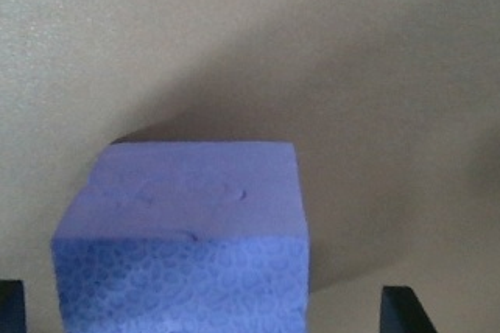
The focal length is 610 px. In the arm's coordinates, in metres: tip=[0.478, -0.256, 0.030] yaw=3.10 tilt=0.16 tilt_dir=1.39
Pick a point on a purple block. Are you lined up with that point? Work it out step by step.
Purple block: pixel (183, 316)
Going straight down, the gripper lands at: (203, 315)
Gap right in the picture ≈ -0.003 m
Gap up in the picture ≈ 0.015 m
Picture right, in the arm's axes = (cos(yaw), sin(yaw)) = (cos(3.10), sin(3.10)) = (-0.999, 0.042)
Picture up, in the arm's axes = (-sin(yaw), cos(yaw)) = (-0.042, -0.999)
Move = gap right * picture right + gap up * picture up = -0.003 * (-0.999, 0.042) + 0.015 * (-0.042, -0.999) = (0.002, -0.015) m
Target = tip + move = (0.478, -0.256) + (0.002, -0.015) = (0.480, -0.271) m
Length of the move = sqrt(0.002^2 + (-0.015)^2) = 0.015 m
Lined up (within 0.02 m)? 0.015 < 0.02, so yes
